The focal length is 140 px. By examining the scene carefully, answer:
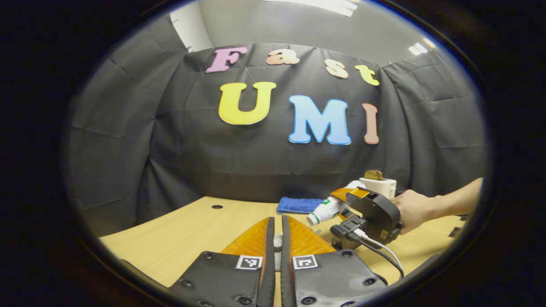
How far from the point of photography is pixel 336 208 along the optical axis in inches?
11.80

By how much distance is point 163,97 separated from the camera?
73.7 centimetres

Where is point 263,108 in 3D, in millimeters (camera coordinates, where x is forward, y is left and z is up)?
(771, 56, 299)

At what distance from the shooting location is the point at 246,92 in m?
0.797

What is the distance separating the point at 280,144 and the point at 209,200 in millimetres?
555

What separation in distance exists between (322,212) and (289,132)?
1.804 ft

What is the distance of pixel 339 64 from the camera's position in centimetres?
83.5

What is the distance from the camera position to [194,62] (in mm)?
821

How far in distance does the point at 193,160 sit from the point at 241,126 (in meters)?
0.368

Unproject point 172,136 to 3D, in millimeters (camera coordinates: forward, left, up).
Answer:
(717, 641, 130)

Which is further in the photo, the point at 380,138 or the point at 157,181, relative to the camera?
the point at 380,138

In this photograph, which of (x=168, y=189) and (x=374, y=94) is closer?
(x=168, y=189)

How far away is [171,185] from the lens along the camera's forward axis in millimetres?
703

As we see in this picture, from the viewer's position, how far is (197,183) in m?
0.757

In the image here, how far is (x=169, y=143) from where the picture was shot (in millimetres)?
711

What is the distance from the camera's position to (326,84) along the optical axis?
31.61 inches

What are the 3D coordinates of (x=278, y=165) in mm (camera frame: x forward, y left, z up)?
(746, -28, -76)

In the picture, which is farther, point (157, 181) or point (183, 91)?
point (183, 91)

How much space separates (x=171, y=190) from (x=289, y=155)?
2.579 feet

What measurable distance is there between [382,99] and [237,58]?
47.87 inches

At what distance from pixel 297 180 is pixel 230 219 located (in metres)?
0.424
